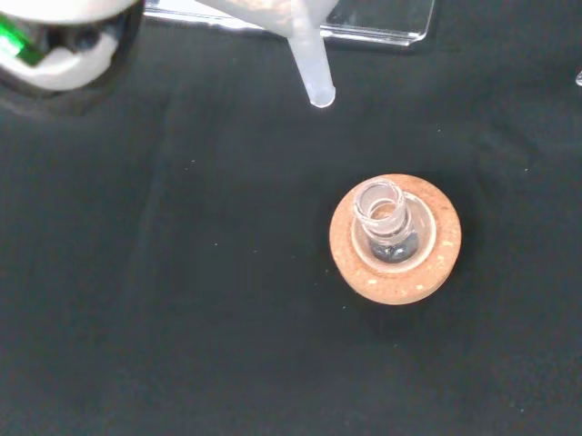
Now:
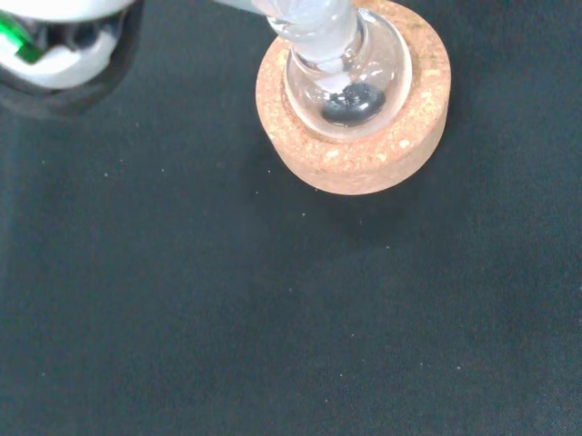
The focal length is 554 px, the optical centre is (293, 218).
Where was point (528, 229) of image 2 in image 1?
[489, 356]
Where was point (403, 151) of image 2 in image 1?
[418, 291]
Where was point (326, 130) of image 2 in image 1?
[371, 263]
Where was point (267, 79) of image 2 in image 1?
[340, 217]
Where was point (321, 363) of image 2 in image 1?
[336, 412]
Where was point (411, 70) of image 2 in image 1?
[435, 237]
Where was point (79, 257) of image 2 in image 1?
[188, 299]
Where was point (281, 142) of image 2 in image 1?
[341, 264]
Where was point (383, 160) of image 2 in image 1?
[404, 294]
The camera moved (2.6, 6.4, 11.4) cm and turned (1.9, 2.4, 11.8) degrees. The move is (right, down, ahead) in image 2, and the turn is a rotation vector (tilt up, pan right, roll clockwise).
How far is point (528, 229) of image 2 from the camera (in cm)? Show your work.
Same point in image 1: (489, 356)
Lens distortion: small
With the camera's turn undone = (489, 356) rotated by (-1.9, -2.4, -11.8) degrees = (490, 333)
Parallax in y = 333 - 229 = 104 px
Pixels from centre = 333 - 218 = 115 px
Depth = (focal length * move down - pixels from centre * move ahead) / parallax = (554 * 6.4 - 115 * 11.4) / 104 = (3545.6 - 1311) / 104 = 2234.6 / 104 = 21.5 cm
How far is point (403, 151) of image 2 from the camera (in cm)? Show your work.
Same point in image 1: (418, 291)
Lens distortion: small
With the camera's turn undone = (418, 291) rotated by (-1.9, -2.4, -11.8) degrees = (409, 284)
Parallax in y = 284 - 151 = 133 px
Pixels from centre = 284 - 218 = 66 px
Depth = (focal length * move down - pixels from centre * move ahead) / parallax = (554 * 6.4 - 66 * 11.4) / 133 = (3545.6 - 752.4) / 133 = 2793.2 / 133 = 21.0 cm
